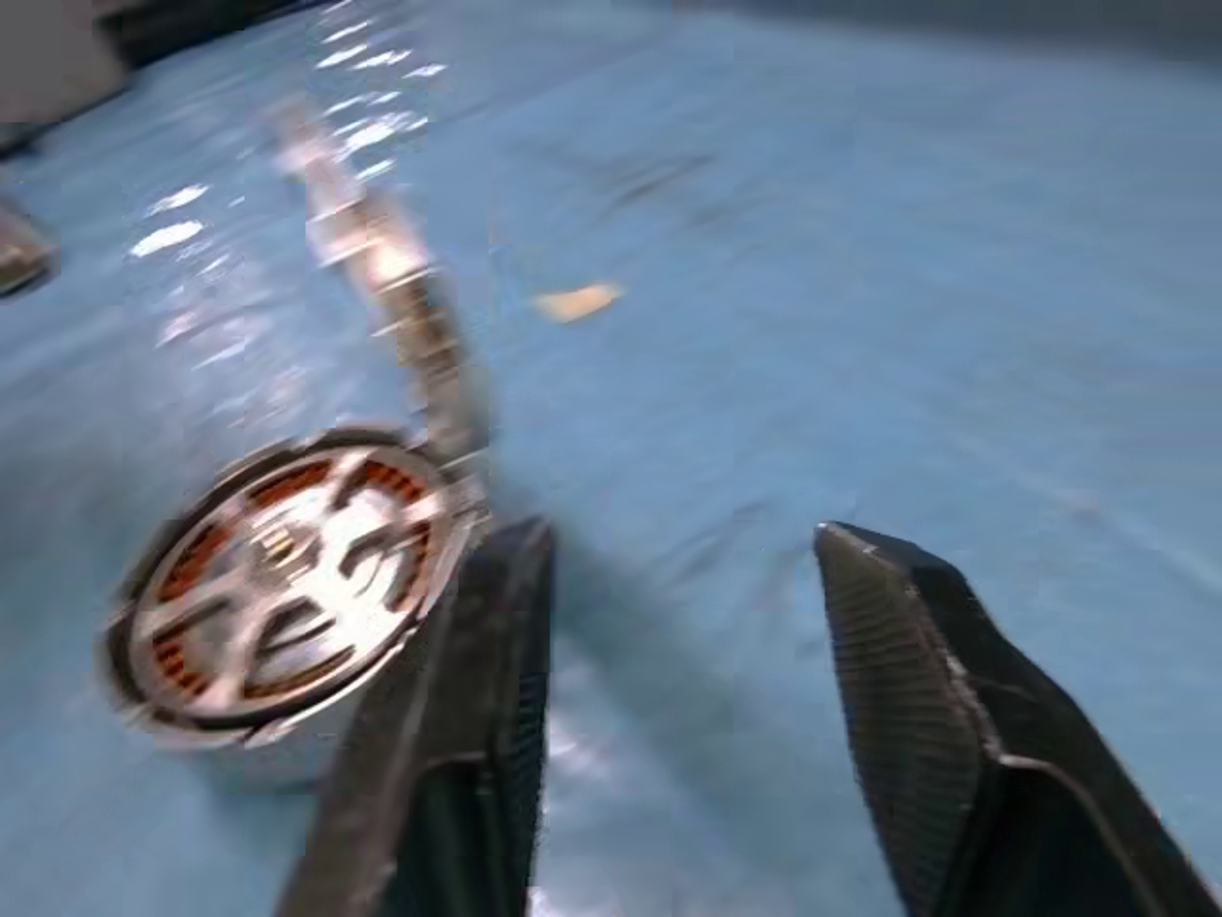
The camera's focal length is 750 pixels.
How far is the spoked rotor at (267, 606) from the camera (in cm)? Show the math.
Actual size: about 8.8 cm
Edge pixels: (156, 727), (416, 447)
Apparent size = sqrt((416 - 156)^2 + (727 - 447)^2) = 382 px
Distance from the camera = focal length * actual size / apparent size = 750 * 8.8 / 382 = 17.3 cm
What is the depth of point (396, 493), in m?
0.196
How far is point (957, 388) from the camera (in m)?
0.223
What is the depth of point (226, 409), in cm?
29.2
